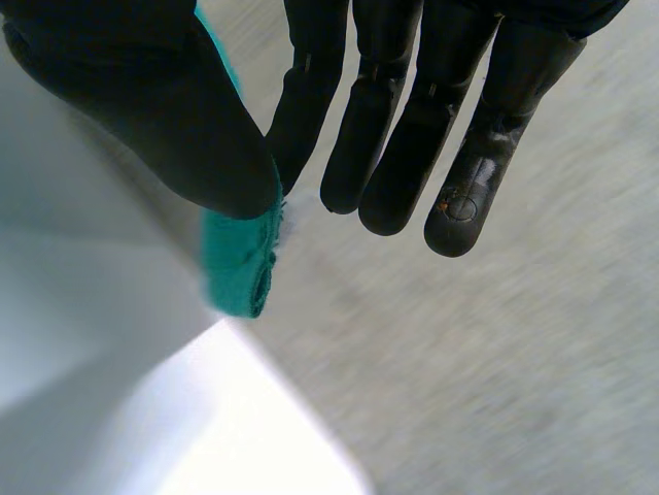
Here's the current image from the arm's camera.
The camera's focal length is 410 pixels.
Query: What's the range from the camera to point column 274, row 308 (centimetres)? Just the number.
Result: 60.7
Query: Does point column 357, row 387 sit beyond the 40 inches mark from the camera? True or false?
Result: false
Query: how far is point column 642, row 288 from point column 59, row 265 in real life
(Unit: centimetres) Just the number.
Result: 71.2
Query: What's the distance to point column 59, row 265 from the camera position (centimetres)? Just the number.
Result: 42.4
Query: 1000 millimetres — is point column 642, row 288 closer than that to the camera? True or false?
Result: true
